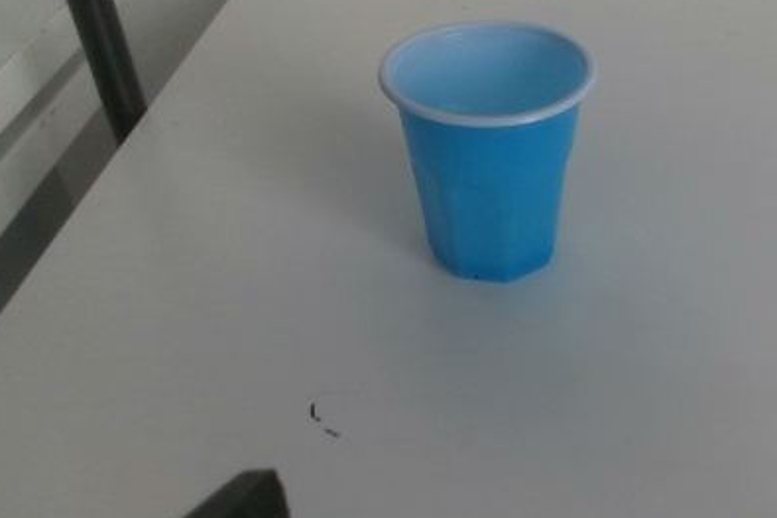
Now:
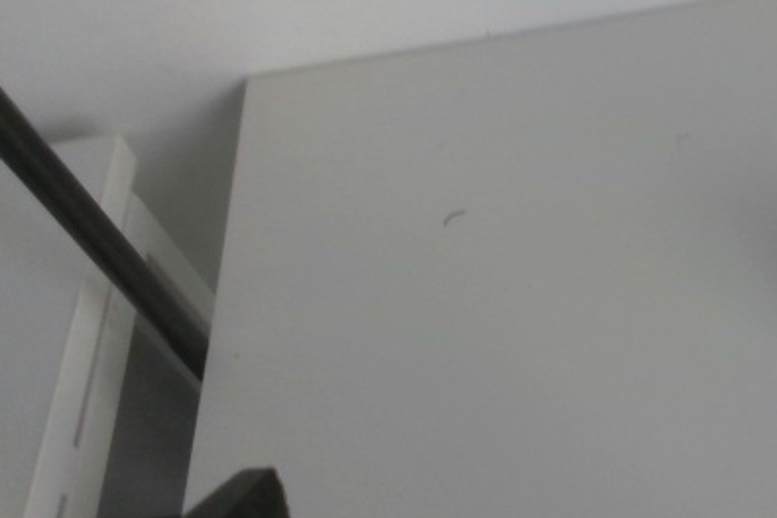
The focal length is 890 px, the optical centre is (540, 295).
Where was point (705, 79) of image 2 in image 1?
[754, 2]
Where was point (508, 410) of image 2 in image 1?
hidden
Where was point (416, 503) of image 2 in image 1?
[356, 269]
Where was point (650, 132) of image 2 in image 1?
[691, 29]
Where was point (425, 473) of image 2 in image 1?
[376, 246]
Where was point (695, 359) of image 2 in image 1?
[720, 195]
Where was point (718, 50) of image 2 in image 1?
out of view
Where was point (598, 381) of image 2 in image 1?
[603, 198]
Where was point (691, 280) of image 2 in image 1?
[723, 135]
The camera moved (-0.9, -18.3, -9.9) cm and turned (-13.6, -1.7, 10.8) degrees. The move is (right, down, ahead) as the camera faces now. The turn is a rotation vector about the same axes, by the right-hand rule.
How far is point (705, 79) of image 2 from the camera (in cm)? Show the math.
Same point in image 1: (754, 2)
Lens distortion: small
Without the rotation = (754, 2) rotated by (13.6, 1.7, -10.8) degrees = (722, -304)
Shift in y = -304 - 79 = -383 px
Pixels from centre = -304 - 295 = -599 px
Depth = (focal length · move down - pixels from centre · move ahead) / shift = (890 · (-18.3) - (-599) · (-9.9)) / (-383) = (-16287 - 5930.1) / (-383) = -22217.1 / (-383) = 58.0 cm
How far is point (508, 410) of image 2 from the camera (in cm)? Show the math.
Same point in image 1: hidden, so can't triangulate
Depth ≈ 46.4 cm
